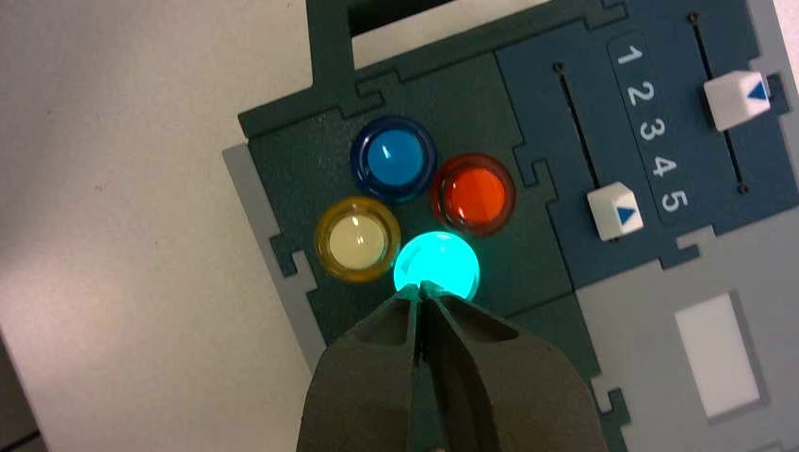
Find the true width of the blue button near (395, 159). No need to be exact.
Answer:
2cm.
